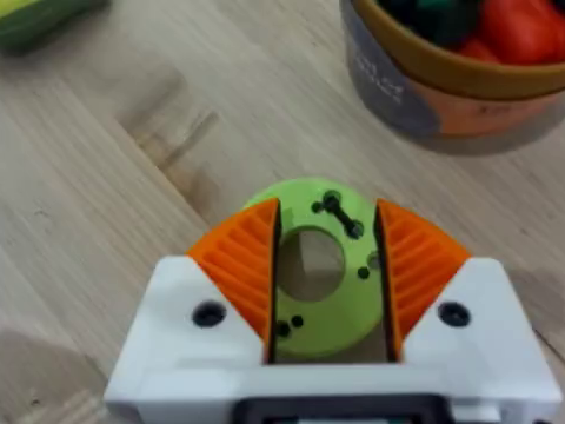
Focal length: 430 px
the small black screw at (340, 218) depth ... 8.5 inches
